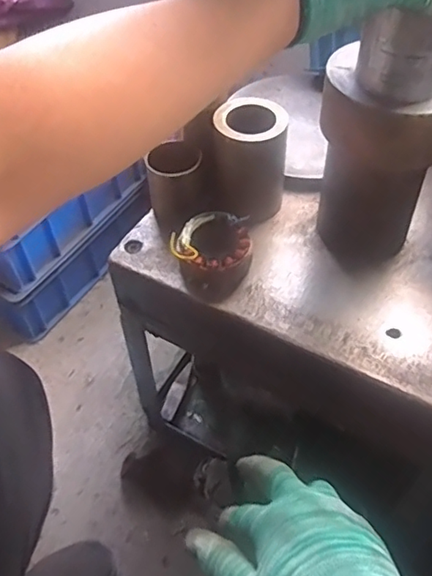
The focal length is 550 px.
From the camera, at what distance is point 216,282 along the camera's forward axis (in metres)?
0.636

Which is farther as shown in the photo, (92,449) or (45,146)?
(92,449)

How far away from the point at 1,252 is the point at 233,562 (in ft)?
2.410

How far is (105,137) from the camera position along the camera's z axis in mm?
312

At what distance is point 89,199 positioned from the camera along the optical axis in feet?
3.554

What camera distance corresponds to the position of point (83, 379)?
1084 millimetres

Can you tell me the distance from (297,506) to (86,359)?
0.783m

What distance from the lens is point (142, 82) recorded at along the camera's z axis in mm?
313

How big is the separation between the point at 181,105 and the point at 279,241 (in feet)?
1.185

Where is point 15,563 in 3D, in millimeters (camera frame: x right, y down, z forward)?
(-180, 245, 543)

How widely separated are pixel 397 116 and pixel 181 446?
2.204 ft

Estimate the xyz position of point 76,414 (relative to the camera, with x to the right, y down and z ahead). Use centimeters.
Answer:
(-24.9, 22.1, 103.4)

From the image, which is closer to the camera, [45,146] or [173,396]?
[45,146]

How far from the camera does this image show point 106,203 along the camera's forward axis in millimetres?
1138

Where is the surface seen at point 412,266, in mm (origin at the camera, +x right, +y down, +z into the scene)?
(239, -28, 659)

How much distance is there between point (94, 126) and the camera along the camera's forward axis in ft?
0.985

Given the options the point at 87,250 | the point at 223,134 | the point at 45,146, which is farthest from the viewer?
the point at 87,250

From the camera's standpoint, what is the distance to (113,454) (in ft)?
3.280

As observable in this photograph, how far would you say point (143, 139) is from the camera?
337 mm

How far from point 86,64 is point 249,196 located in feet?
1.360

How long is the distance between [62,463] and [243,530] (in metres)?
0.652

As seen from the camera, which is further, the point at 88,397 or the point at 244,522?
the point at 88,397

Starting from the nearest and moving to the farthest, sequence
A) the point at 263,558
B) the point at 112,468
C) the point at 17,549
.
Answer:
the point at 263,558 < the point at 17,549 < the point at 112,468
